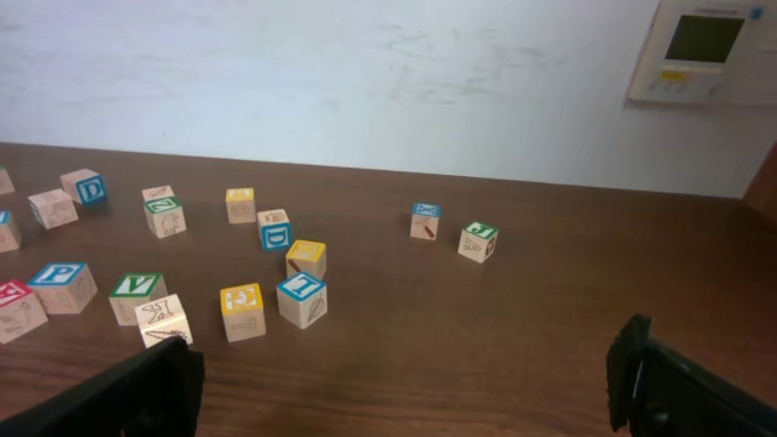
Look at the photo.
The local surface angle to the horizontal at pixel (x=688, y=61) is 90°.
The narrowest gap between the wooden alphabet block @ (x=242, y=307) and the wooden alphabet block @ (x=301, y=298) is 1.4 centimetres.
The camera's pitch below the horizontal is 29°.
